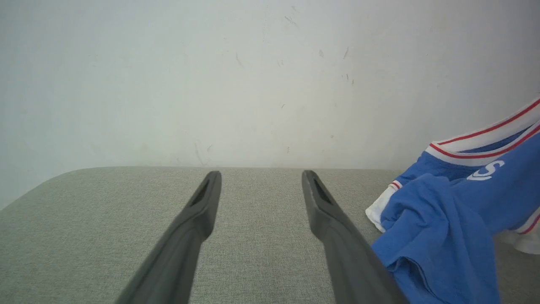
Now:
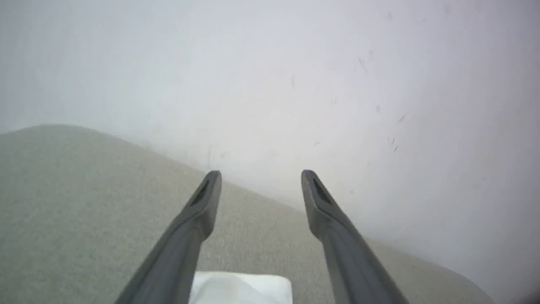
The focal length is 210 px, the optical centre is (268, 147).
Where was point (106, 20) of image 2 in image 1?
[62, 73]
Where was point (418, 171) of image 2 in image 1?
[380, 94]
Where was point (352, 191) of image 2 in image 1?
[330, 135]
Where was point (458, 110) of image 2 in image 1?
[392, 26]
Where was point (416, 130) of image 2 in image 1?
[362, 59]
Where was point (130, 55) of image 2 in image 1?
[93, 94]
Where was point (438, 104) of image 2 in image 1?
[372, 28]
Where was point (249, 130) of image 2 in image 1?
[221, 117]
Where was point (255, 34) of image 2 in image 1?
[188, 32]
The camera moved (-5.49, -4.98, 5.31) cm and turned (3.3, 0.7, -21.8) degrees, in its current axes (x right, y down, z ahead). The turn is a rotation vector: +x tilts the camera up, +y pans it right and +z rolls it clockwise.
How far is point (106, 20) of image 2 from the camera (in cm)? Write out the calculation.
Same point in image 1: (62, 73)
Lens distortion: too large to triangulate
Estimated depth: about 43.3 cm
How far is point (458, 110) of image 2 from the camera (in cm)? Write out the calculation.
Same point in image 1: (392, 26)
Lens distortion: too large to triangulate
Estimated depth: about 46.4 cm
